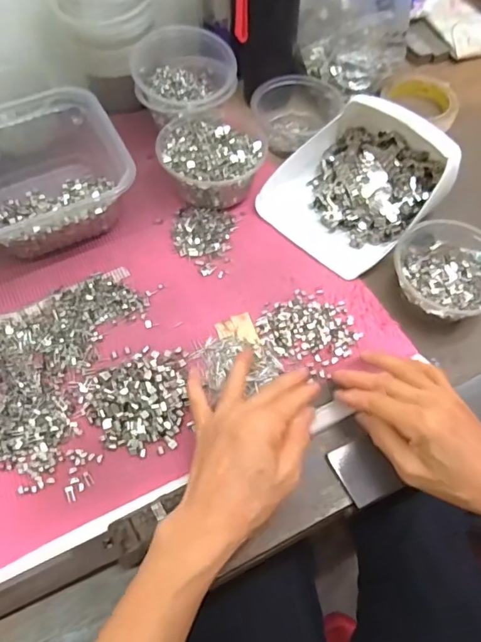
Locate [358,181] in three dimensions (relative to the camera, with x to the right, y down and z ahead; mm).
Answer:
(125, -149, 518)

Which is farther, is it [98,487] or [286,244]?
[286,244]

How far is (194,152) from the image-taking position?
0.514 metres

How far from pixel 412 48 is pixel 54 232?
57.9 cm

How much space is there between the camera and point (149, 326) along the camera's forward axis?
46.8 centimetres

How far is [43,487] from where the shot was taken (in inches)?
15.40

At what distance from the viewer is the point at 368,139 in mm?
546

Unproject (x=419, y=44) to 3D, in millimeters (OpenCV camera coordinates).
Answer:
(260, -401, 705)

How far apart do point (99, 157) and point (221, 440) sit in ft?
1.236

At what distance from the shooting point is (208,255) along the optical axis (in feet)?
1.668

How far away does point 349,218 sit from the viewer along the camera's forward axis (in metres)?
0.519

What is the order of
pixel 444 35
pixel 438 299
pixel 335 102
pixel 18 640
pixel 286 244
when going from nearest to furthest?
pixel 18 640 → pixel 438 299 → pixel 286 244 → pixel 335 102 → pixel 444 35

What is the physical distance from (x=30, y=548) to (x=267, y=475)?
19.4cm

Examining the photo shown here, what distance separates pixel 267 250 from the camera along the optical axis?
51.5 cm

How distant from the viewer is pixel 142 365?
44.1 cm

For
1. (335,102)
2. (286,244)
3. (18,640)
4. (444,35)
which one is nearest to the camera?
(18,640)

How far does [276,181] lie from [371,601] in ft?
1.575

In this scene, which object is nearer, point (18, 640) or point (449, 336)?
point (18, 640)

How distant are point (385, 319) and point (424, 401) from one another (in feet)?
0.417

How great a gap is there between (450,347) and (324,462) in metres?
0.175

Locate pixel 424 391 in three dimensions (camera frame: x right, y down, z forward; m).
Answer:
(0.141, 0.054, 0.372)

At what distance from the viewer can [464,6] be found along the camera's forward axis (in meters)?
0.730

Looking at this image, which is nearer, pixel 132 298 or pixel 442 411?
pixel 442 411
